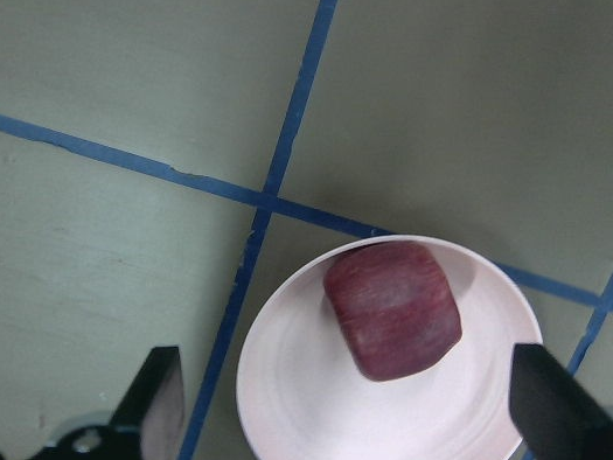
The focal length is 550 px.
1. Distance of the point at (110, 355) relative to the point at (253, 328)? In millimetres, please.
106
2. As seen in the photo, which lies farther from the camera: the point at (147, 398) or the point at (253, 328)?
point at (253, 328)
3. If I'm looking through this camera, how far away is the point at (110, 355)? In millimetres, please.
366
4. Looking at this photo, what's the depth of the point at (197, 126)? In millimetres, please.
330
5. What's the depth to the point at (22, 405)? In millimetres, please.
373
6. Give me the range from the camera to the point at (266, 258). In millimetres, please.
353
